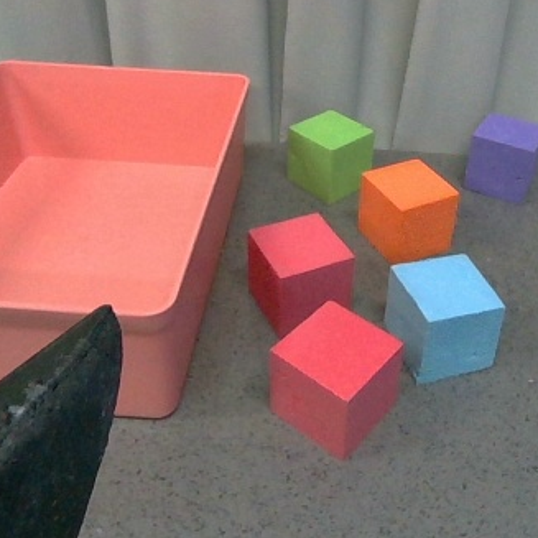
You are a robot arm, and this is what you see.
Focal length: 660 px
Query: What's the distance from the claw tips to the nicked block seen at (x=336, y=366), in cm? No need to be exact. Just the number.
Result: 29
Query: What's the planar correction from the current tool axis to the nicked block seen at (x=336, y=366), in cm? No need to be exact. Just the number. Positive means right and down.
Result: [-1, 20]
